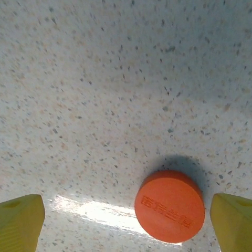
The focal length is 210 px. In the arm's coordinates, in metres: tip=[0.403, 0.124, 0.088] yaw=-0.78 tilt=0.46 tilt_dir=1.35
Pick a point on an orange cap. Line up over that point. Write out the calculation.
Orange cap: pixel (169, 205)
Where the gripper would land: (150, 163)
Offset right in the picture ~ 0.017 m
Offset up in the picture ~ -0.026 m
Picture right, in the arm's axes = (cos(yaw), sin(yaw)) = (cos(-0.78), sin(-0.78)) = (0.711, -0.703)
Picture up, in the arm's axes = (-sin(yaw), cos(yaw)) = (0.703, 0.711)
Move = offset right * picture right + offset up * picture up = 0.017 * (0.711, -0.703) + (-0.026) * (0.703, 0.711) = (-0.006, -0.030) m
New position = tip + move = (0.403, 0.124) + (-0.006, -0.030) = (0.397, 0.094) m
Distance to move = sqrt((-0.006)**2 + (-0.030)**2) = 0.031 m
Lined up to begin with (within 0.02 m)? 0.031 >= 0.02, so no
